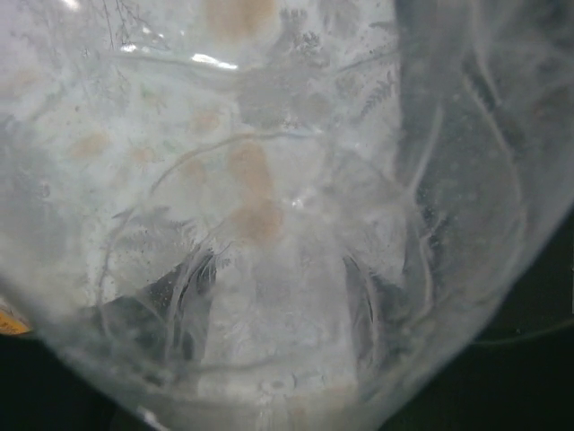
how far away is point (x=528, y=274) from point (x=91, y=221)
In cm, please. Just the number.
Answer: 34.4
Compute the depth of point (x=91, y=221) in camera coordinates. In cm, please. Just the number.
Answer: 27.2
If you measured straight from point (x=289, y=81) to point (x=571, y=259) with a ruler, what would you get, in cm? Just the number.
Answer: 25.6
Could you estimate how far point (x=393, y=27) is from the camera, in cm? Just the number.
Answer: 24.0
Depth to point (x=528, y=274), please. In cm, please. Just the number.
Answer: 27.1
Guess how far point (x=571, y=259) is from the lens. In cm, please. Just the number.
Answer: 27.1
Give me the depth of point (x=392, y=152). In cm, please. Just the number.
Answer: 25.0
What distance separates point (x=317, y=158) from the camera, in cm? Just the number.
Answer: 24.8
